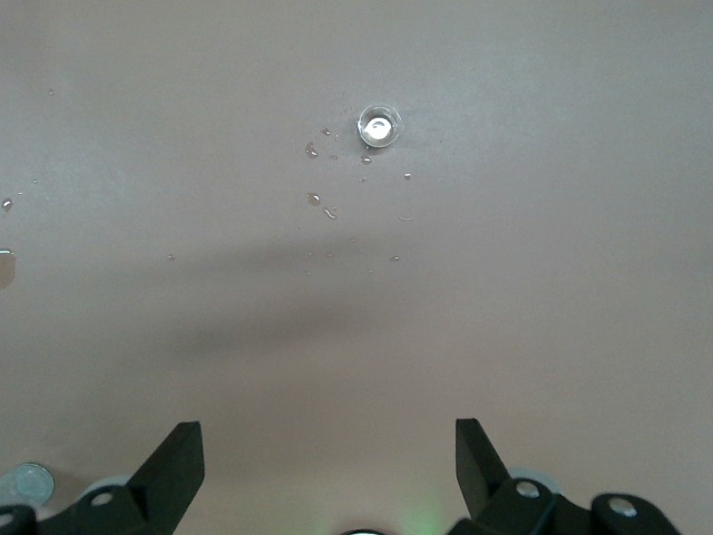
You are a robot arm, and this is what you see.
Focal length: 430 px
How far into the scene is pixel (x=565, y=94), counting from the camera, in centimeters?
55 centimeters
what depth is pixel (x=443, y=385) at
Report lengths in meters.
0.64 meters
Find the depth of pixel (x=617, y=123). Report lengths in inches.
22 inches
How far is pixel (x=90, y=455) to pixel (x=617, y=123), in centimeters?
91 centimeters
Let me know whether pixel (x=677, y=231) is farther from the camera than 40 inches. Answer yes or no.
no
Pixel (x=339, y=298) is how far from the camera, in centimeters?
61 centimeters
